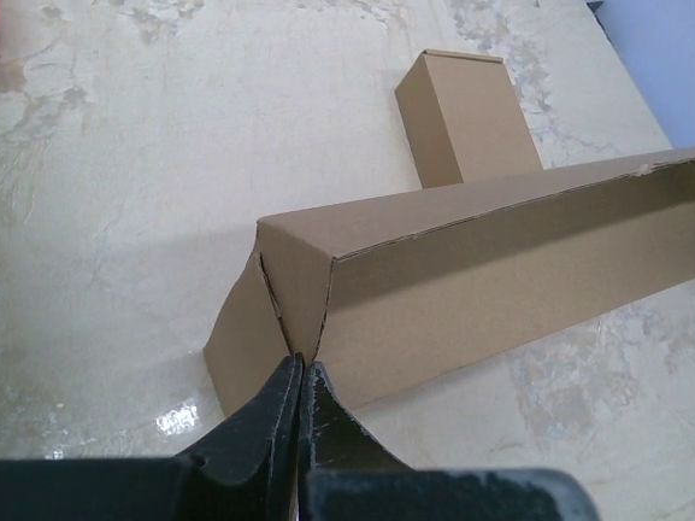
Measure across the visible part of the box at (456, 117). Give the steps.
Real span ~ 10.7 cm
Endpoints: (406, 132), (517, 100)
Span in the image = sqrt((517 - 406)**2 + (132 - 100)**2) = 116 px
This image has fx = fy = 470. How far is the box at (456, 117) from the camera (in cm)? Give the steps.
Distance from the camera = focal length * real span / span in the image = 470 * 10.7 / 116 = 43.4 cm
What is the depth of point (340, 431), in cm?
9.0
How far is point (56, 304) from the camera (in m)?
0.30
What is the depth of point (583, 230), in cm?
24.4
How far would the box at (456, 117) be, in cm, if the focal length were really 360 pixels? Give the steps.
Distance from the camera = focal length * real span / span in the image = 360 * 10.7 / 116 = 33.2 cm
